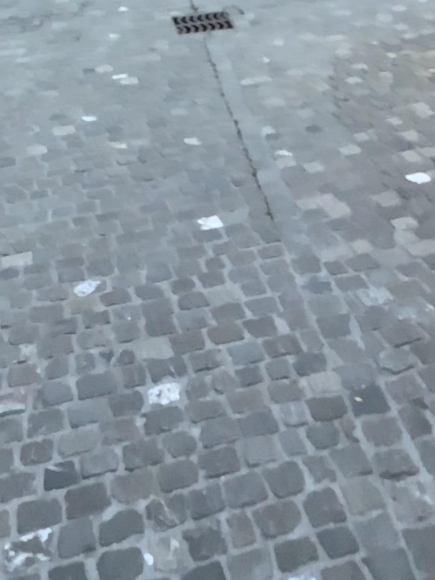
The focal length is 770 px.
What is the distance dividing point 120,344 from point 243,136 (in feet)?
5.21

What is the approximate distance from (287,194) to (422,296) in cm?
84

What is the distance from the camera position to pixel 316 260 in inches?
100.0

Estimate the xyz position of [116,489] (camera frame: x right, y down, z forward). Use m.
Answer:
(-0.23, 0.45, 1.75)

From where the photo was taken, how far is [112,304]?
2403mm

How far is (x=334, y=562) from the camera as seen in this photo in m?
1.55

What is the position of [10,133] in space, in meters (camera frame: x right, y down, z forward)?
(-1.00, -0.76, 3.76)

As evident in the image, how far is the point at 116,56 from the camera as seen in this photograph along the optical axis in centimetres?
469

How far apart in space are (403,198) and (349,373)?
40.7 inches

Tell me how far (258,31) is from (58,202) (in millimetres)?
2446

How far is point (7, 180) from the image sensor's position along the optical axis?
129 inches

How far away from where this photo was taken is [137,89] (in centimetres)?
416

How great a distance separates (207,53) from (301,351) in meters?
2.96

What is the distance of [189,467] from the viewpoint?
179 cm

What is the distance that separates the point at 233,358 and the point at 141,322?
33 cm

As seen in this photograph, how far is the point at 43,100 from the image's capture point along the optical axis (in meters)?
4.13

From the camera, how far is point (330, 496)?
5.54 ft

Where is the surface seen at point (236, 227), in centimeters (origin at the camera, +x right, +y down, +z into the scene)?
(7, -23, 277)
